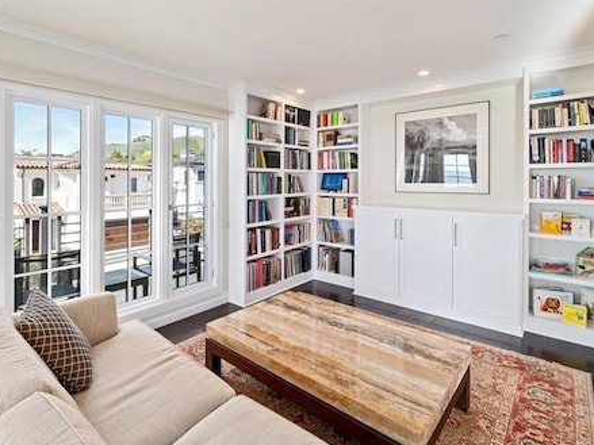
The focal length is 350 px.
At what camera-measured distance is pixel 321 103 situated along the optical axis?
4.49 metres

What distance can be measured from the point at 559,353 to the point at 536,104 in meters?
2.05

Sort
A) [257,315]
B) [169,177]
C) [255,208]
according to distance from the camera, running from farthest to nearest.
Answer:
[255,208], [169,177], [257,315]

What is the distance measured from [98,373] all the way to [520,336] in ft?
10.7

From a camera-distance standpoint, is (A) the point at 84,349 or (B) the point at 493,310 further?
(B) the point at 493,310

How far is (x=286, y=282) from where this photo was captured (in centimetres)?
432

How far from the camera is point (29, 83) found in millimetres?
2115

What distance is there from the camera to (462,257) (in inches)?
141

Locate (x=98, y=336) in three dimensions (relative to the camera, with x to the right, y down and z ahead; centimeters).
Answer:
(-109, 62, 183)

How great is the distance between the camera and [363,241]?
413cm

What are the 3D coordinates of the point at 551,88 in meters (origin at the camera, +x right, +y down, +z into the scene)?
(2.16, -1.18, 3.32)

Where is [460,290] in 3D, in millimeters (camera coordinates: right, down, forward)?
(1495, 618, 3592)

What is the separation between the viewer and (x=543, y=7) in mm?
2254

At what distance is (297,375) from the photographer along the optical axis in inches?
70.0

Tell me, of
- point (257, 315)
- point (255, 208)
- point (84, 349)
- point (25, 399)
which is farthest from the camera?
point (255, 208)

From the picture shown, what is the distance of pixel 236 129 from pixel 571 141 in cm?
292

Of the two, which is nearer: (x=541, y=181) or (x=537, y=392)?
(x=537, y=392)

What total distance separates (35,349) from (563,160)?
3898 mm

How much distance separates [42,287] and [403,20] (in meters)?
3.14

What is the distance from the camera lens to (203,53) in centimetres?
270

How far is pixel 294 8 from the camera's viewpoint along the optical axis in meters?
2.06

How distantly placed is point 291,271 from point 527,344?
7.58ft

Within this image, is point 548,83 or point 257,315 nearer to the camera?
point 257,315
